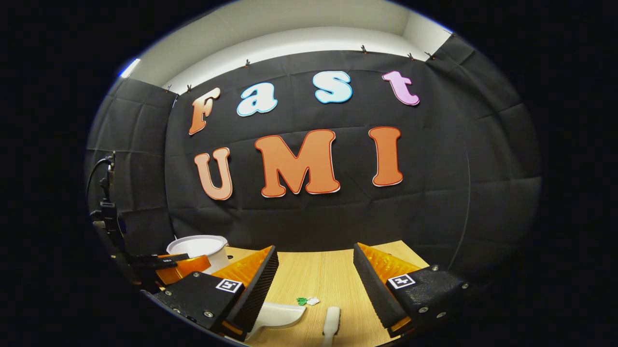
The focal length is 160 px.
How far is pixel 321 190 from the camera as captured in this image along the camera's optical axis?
63.7 cm

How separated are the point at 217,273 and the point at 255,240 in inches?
29.07

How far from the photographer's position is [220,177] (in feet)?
2.24

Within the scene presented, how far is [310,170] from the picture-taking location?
0.63m

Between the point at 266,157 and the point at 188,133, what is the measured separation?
0.57 metres

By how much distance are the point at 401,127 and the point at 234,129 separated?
799 millimetres

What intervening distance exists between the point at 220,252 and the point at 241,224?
352mm

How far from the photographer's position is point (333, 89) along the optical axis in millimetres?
625

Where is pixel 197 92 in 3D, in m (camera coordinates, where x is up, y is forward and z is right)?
(0.635, 0.652, -0.738)

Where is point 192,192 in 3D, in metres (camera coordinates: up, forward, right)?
(-0.101, 0.710, -0.688)

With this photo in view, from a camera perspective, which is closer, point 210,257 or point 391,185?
point 210,257

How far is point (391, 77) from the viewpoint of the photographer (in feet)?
1.97

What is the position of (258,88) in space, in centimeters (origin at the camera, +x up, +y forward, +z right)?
(52.1, 64.6, -26.5)

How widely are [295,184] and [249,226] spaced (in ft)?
1.18

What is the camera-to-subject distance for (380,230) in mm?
640

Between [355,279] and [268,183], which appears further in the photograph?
[268,183]

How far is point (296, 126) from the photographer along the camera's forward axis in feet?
2.08

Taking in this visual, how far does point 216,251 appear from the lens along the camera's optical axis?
34.8cm

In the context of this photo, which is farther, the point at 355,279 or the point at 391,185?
the point at 391,185

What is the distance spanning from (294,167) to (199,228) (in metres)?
0.75

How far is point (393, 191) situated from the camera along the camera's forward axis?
61.5 centimetres
